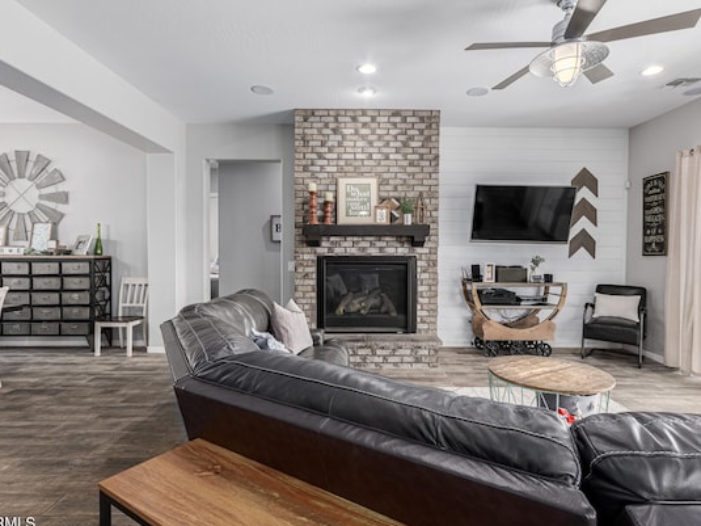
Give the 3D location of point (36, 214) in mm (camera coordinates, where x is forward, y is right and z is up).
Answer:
(5359, -4004, 616)

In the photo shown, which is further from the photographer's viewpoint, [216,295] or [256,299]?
[216,295]

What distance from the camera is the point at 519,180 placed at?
202 inches

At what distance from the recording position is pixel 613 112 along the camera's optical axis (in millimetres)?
4484

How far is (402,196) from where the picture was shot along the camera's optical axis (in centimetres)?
458

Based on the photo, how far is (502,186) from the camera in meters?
4.83

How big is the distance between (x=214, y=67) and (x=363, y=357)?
3.09 m

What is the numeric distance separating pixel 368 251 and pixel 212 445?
343 cm

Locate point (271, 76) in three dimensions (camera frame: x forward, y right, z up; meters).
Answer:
(3.68, -0.69, 1.65)

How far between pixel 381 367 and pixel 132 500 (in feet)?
11.4

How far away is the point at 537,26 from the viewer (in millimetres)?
2769

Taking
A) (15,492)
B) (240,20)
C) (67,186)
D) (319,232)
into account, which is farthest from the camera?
(67,186)

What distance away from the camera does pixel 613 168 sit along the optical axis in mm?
5072

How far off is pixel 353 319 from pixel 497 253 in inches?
80.4

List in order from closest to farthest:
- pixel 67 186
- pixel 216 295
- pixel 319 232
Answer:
pixel 319 232 → pixel 67 186 → pixel 216 295

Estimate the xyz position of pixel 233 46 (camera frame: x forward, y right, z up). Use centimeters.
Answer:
(314, -88, 163)

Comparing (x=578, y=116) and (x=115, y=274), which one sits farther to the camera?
(x=115, y=274)

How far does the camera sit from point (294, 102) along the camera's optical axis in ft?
14.2

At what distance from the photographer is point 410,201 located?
14.7 feet

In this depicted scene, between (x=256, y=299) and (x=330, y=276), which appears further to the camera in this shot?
(x=330, y=276)

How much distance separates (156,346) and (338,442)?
4663mm

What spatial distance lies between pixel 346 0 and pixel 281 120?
2.49 metres

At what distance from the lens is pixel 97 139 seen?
5381mm
